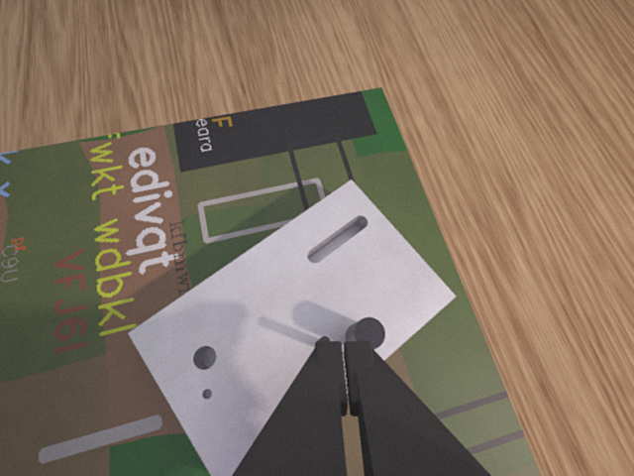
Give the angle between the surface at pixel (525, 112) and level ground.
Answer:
about 0 degrees
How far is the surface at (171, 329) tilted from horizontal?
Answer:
about 0 degrees
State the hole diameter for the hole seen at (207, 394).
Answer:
about 0.4cm
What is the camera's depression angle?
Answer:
about 70 degrees
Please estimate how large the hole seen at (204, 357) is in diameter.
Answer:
about 1.1cm
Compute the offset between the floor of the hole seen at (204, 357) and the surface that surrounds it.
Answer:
about 1.7cm
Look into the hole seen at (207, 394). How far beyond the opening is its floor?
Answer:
about 0.6cm
